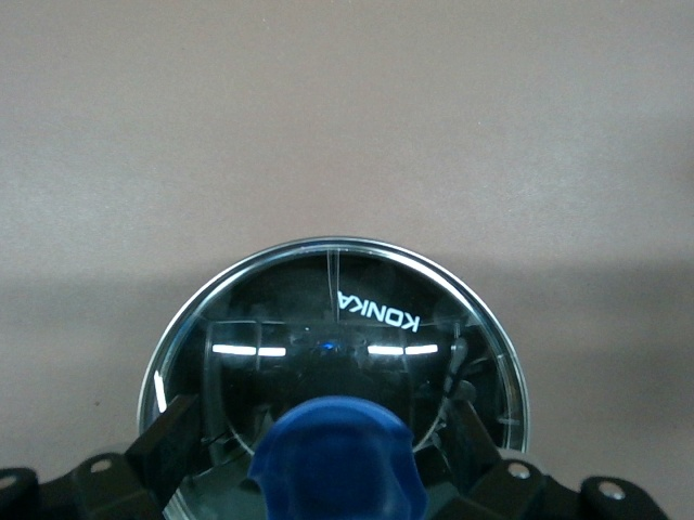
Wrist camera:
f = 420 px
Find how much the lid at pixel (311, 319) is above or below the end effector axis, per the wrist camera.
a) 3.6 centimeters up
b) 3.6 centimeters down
a) 3.6 centimeters up
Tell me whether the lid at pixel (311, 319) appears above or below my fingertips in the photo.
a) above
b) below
a) above
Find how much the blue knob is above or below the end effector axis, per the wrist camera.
0.2 centimeters down
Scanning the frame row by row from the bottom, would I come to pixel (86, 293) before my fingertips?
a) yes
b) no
b) no
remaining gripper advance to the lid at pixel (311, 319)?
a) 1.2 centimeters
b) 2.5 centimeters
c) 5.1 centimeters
b) 2.5 centimeters
